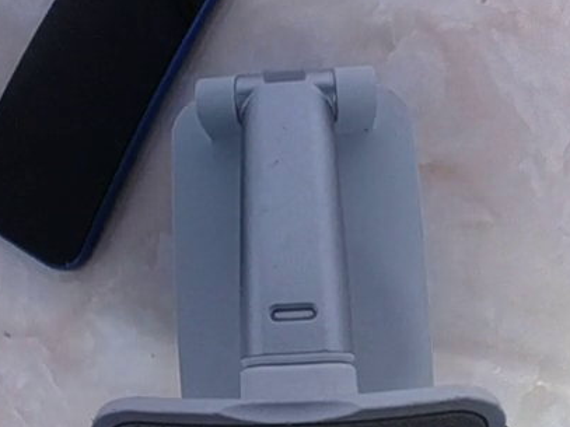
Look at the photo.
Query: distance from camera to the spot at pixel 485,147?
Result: 17.5 centimeters
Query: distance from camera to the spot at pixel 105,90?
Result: 18.0 centimeters
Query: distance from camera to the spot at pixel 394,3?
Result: 18.6 centimeters
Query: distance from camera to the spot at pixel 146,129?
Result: 18.0 centimeters
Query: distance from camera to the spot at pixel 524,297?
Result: 16.6 centimeters
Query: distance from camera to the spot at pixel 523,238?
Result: 16.9 centimeters
